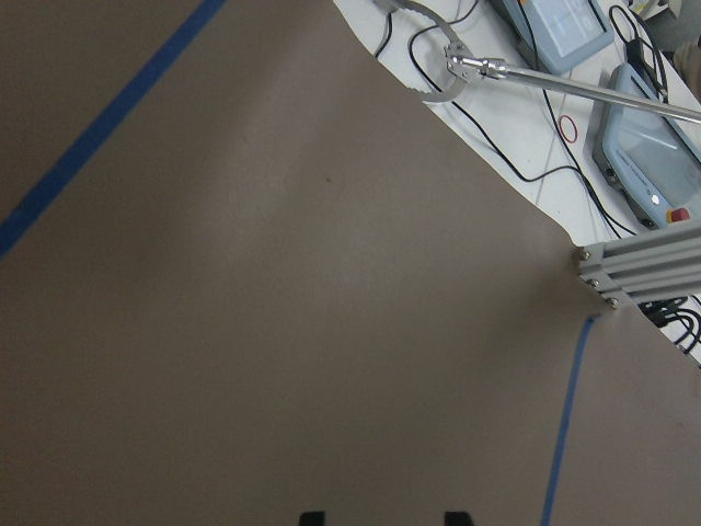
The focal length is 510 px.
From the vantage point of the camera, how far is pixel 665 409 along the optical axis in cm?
51.4

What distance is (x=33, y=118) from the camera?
244 mm

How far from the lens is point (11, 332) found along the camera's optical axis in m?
0.222

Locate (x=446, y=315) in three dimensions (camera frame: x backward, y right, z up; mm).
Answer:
(-368, 69, -36)

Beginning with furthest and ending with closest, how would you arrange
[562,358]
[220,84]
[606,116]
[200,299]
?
1. [606,116]
2. [562,358]
3. [220,84]
4. [200,299]

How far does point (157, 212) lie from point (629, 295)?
411mm

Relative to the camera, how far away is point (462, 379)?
0.360 meters

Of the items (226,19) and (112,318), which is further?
(226,19)

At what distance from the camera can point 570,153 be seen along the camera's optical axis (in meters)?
0.711

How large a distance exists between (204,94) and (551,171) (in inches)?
20.35

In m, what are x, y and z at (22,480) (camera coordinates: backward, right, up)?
(-0.214, -0.139, -0.091)

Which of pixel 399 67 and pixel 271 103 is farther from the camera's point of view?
pixel 399 67

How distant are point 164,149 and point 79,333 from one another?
0.106m

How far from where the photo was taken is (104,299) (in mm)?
246

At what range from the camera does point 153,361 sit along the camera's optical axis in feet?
0.831

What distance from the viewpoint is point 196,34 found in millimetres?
303

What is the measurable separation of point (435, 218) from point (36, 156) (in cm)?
25.7

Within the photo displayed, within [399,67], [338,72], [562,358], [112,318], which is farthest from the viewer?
[399,67]

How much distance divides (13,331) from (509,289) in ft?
1.108

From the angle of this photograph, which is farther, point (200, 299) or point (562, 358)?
point (562, 358)

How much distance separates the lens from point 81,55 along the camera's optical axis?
26.4 centimetres

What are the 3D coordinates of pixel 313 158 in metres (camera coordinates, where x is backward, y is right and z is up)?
(-0.333, -0.024, 0.070)

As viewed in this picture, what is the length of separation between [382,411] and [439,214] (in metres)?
0.155
